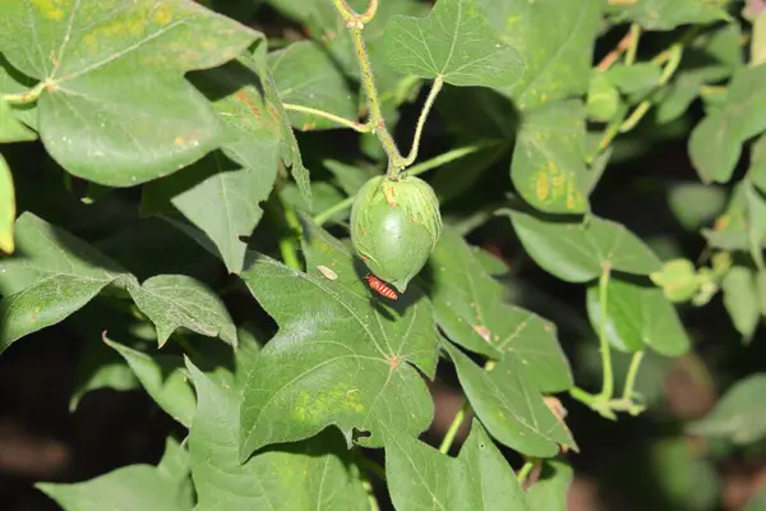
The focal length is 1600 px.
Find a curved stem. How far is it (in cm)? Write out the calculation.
Location: (421, 120)
Edge pixels: (405, 166), (441, 76)
Size in the image = sqrt((441 - 405)**2 + (166 - 76)**2) = 97 px
Actual size ~ 3.2 cm
Depth = focal length * actual size / size in the image = 1600 * 3.2 / 97 = 52.8 cm
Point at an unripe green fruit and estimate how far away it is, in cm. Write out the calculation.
Location: (395, 228)
Edge pixels: (395, 286), (397, 180)
Size in the image = sqrt((397 - 395)**2 + (286 - 180)**2) = 106 px
Actual size ~ 3.4 cm
Depth = focal length * actual size / size in the image = 1600 * 3.4 / 106 = 51.3 cm
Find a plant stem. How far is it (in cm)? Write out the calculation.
Location: (410, 171)
Edge pixels: (314, 219), (497, 142)
Size in the image = sqrt((497 - 314)**2 + (219 - 142)**2) = 199 px
Actual size ~ 7.8 cm
Depth = focal length * actual size / size in the image = 1600 * 7.8 / 199 = 62.7 cm
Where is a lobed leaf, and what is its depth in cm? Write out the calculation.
Location: (335, 355)
Edge pixels: (243, 279), (432, 409)
Size in the image = sqrt((432 - 243)**2 + (409 - 279)**2) = 229 px
Actual size ~ 7.9 cm
Depth = focal length * actual size / size in the image = 1600 * 7.9 / 229 = 55.2 cm
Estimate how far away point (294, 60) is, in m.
0.620
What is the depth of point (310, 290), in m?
0.554
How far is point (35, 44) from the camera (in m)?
0.493
